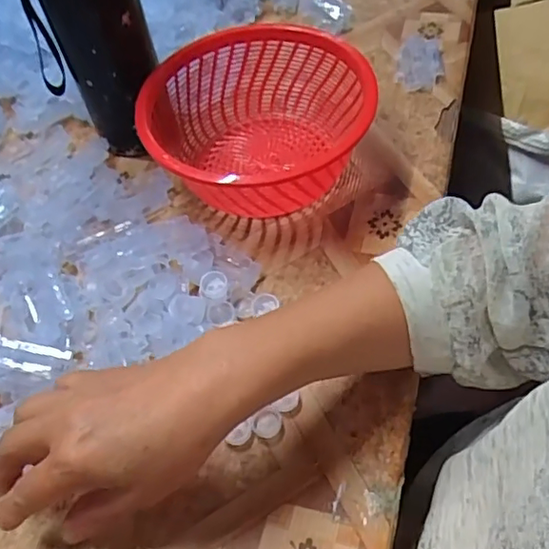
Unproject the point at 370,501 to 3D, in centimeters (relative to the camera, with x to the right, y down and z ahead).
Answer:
(5.9, 13.9, 35.2)

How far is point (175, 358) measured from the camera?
0.316 m

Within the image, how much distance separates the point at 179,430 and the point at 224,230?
0.227 metres

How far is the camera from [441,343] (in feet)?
1.109

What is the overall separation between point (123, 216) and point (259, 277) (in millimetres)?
131

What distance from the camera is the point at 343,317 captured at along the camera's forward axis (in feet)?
1.038

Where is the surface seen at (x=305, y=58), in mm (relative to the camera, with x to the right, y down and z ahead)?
(28, -189, 519)

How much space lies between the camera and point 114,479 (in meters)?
0.285

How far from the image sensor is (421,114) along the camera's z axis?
0.541m

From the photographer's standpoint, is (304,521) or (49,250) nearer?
(304,521)

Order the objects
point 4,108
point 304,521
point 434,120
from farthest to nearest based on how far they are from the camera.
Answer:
1. point 4,108
2. point 434,120
3. point 304,521

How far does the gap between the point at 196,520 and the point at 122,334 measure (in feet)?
0.463

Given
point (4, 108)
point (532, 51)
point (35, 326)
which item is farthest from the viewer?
point (532, 51)

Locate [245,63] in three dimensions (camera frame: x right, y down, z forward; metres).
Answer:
(-0.026, -0.192, 0.539)

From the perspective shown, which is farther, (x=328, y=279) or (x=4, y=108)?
(x=4, y=108)

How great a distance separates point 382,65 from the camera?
1.917 ft

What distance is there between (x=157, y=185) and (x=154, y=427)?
0.281 m

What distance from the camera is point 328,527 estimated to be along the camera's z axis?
345 millimetres

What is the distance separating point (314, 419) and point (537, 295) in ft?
0.523

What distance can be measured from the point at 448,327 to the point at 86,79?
0.352m

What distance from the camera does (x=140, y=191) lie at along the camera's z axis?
20.28 inches

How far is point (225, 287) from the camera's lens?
43.7 cm

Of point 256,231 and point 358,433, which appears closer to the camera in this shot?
point 358,433
